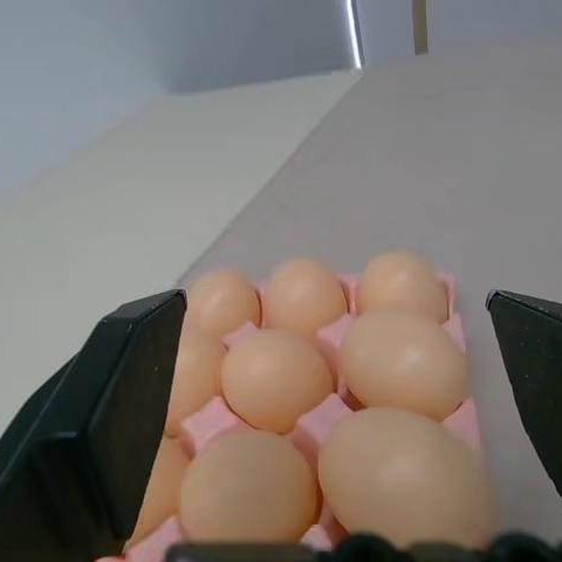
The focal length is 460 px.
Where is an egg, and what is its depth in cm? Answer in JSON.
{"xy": [402, 480], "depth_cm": 11.7}
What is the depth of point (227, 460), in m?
0.134
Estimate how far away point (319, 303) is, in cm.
20.3
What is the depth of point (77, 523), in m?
0.063
